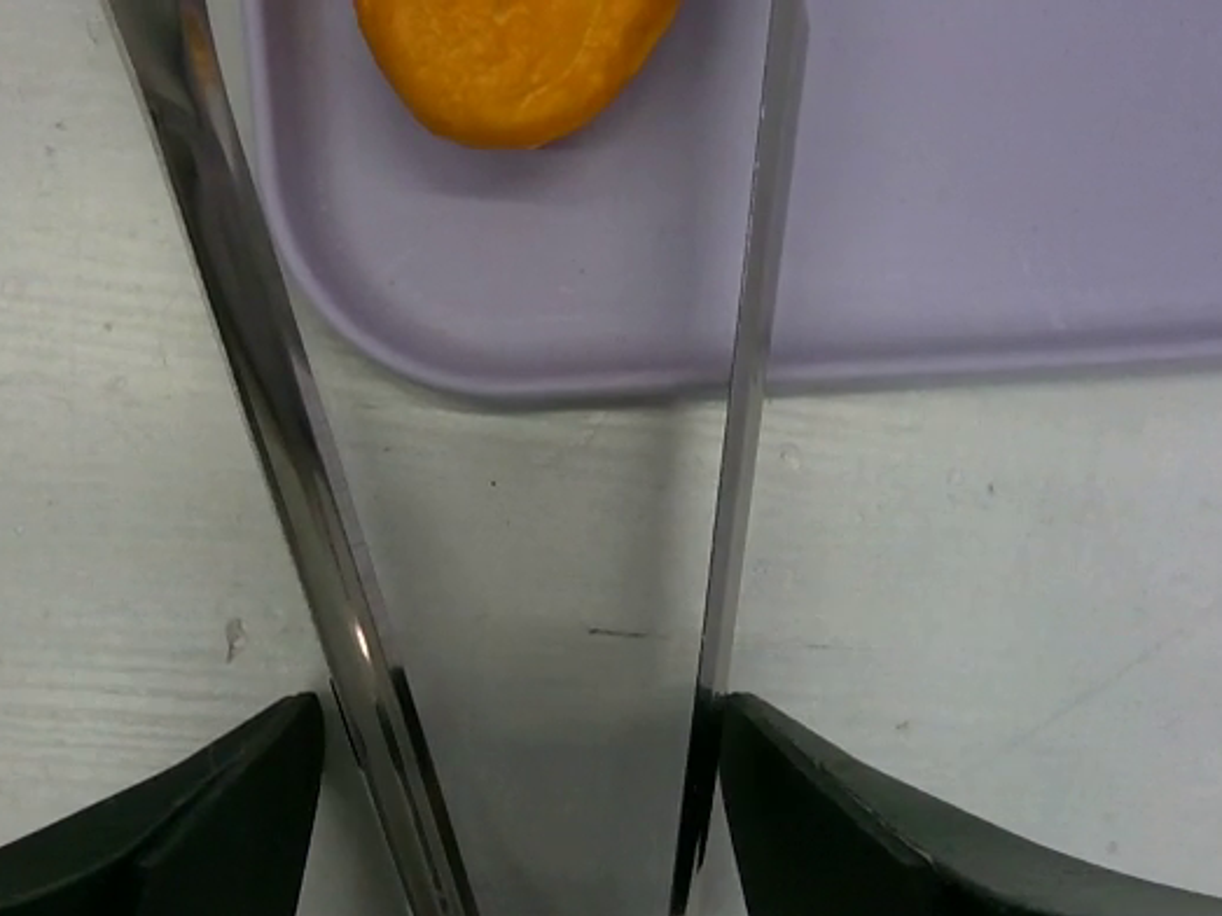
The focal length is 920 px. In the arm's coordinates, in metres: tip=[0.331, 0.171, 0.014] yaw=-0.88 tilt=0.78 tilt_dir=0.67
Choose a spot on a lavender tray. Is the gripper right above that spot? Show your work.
Lavender tray: pixel (1024, 192)
Spot straight below the gripper: (517, 680)
Error right in the image ≈ 0.081 m
Error up in the image ≈ 0.079 m
Image right, in the arm's axes = (cos(yaw), sin(yaw)) = (cos(-0.88), sin(-0.88)) = (0.637, -0.771)
Image up, in the arm's axes = (-sin(yaw), cos(yaw)) = (0.771, 0.637)
Move = error right · image right + error up · image up = 0.081 · (0.637, -0.771) + 0.079 · (0.771, 0.637) = (0.113, -0.012) m
New position = tip + move = (0.331, 0.171) + (0.113, -0.012) = (0.444, 0.159) m
Distance to move = √(0.113² + (-0.012)²) = 0.114 m
Lined up (within 0.02 m)? 0.114 ≥ 0.02, so no
